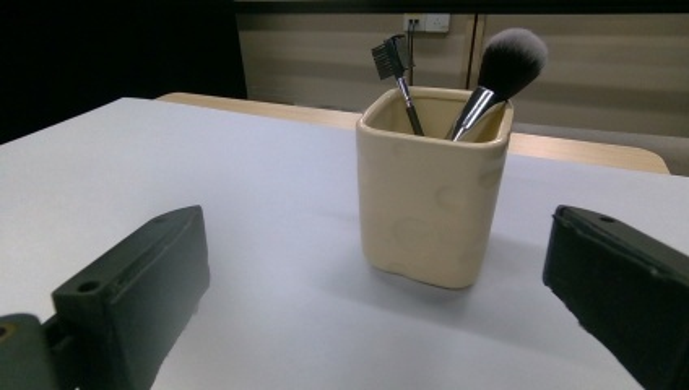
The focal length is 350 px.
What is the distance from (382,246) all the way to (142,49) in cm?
124.4

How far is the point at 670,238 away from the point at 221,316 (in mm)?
326

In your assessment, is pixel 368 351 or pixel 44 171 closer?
pixel 368 351

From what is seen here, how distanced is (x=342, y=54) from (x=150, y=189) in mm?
1350

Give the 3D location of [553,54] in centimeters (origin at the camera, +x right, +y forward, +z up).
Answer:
(75.5, 126.2, 50.3)

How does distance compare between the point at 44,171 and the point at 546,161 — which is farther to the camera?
the point at 44,171

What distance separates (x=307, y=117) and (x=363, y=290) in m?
0.370

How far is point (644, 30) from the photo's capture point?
3.694 feet

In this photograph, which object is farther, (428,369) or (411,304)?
(411,304)

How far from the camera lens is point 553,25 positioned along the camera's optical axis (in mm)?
1213

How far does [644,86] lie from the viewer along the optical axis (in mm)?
1205

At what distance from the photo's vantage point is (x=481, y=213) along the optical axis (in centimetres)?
19.1

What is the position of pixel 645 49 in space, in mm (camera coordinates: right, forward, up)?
(991, 1150, 474)

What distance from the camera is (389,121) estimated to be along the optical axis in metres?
0.243

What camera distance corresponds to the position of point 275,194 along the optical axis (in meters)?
0.342

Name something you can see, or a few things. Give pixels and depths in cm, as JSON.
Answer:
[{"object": "small comb brush", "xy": [397, 70], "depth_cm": 23.8}, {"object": "fluffy makeup brush", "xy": [501, 77], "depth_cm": 20.1}, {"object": "cream square cup", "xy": [433, 190], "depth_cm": 18.9}]

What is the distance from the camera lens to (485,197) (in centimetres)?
18.5

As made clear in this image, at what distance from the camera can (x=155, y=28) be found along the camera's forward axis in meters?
1.156
